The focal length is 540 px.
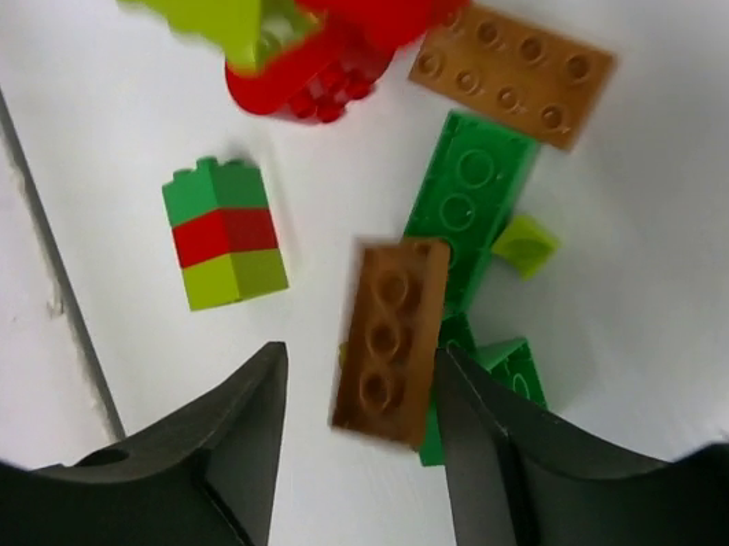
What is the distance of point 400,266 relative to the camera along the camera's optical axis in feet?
0.508

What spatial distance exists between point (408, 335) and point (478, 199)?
2.39 inches

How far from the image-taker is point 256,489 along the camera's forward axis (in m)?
0.106

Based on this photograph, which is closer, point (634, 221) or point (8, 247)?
point (634, 221)

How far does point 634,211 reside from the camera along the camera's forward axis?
169mm

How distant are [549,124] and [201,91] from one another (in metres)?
0.170

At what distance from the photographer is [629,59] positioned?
0.542ft

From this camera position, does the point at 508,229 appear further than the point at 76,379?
No

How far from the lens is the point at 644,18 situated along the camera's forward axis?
16.2cm

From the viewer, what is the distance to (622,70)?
16.6cm

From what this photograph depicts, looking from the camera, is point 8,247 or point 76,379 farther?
point 8,247

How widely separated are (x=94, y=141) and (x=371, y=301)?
0.234 metres

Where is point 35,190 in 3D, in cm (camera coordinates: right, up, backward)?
(-21.5, 5.4, -35.2)

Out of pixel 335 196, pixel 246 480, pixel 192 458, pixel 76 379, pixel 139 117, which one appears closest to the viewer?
pixel 192 458

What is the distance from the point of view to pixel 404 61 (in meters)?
0.204

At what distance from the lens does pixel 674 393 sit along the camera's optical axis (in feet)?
0.552

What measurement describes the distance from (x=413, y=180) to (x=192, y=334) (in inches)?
5.85

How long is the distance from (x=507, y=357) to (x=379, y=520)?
10.4cm

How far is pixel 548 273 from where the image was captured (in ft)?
0.606

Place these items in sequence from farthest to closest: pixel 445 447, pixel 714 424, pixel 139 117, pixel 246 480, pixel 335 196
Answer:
pixel 139 117 > pixel 335 196 > pixel 714 424 > pixel 445 447 > pixel 246 480

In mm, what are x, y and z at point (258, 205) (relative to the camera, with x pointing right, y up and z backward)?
(-47, 30, -241)

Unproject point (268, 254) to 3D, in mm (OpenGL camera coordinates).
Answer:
(-42, 8, -239)

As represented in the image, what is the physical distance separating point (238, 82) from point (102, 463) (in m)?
0.170
